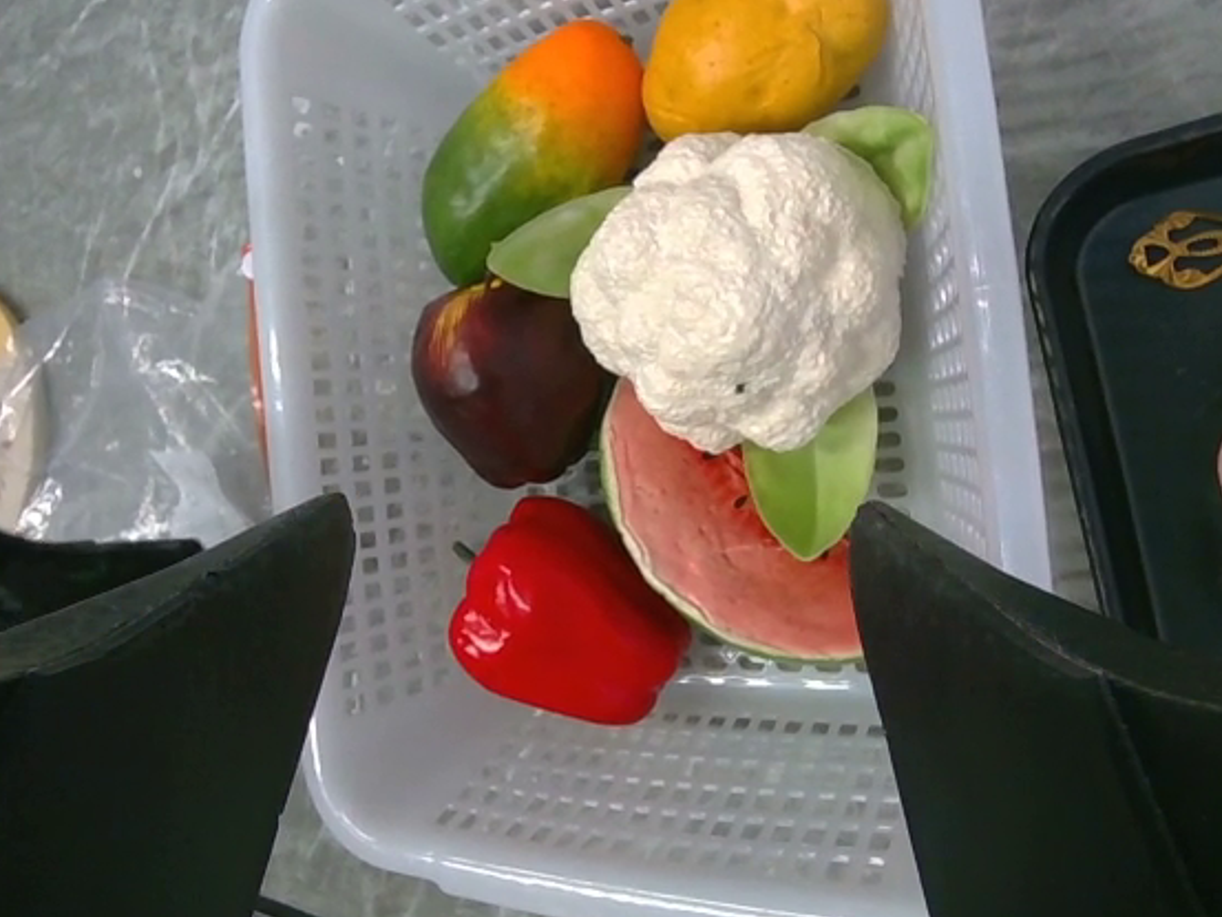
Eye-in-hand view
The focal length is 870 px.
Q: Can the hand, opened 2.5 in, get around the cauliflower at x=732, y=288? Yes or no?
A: No
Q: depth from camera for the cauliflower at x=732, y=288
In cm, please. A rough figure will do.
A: Roughly 26 cm.
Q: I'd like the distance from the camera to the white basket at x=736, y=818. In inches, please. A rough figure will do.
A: I'd estimate 11 in.
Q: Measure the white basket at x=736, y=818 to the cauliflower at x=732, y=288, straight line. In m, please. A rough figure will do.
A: My estimate is 0.17 m.
